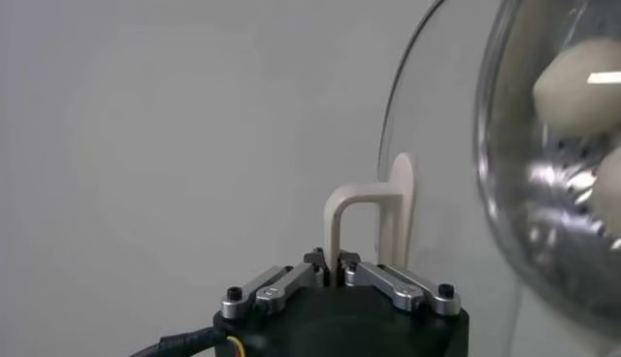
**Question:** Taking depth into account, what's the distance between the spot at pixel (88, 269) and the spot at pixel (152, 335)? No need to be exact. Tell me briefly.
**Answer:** Roughly 18 centimetres.

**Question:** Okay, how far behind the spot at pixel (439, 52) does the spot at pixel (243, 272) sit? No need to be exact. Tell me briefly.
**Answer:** Around 11 centimetres deeper.

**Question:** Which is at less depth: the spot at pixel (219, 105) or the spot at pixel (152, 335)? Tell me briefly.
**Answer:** The spot at pixel (219, 105) is nearer.

